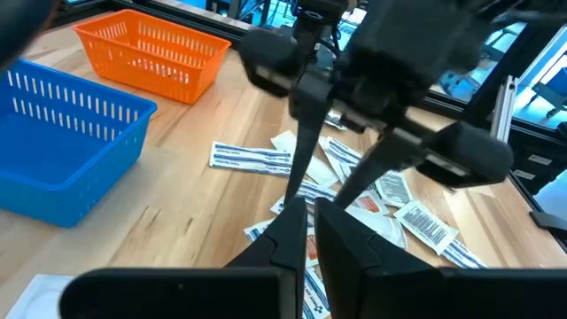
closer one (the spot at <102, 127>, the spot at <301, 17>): The spot at <102, 127>
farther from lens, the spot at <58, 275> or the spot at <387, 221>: The spot at <387, 221>
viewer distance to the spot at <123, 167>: 0.24 m
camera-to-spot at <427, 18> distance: 0.14 m
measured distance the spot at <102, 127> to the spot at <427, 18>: 0.27 m
